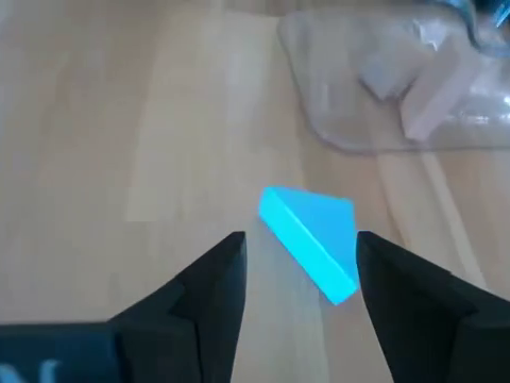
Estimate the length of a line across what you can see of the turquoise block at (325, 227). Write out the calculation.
Real span: about 3.8 cm
Edges: (292, 255), (352, 205)
Apparent span = sqrt((352 - 292)^2 + (255 - 205)^2) = 78 px
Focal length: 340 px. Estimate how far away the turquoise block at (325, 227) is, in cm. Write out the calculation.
Depth = focal length * real span / apparent span = 340 * 3.8 / 78 = 16.6 cm
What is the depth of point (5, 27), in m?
0.216
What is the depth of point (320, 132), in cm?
21.2
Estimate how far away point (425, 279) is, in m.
0.073
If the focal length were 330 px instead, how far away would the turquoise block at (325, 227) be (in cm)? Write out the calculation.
Depth = focal length * real span / apparent span = 330 * 3.8 / 78 = 16.1 cm
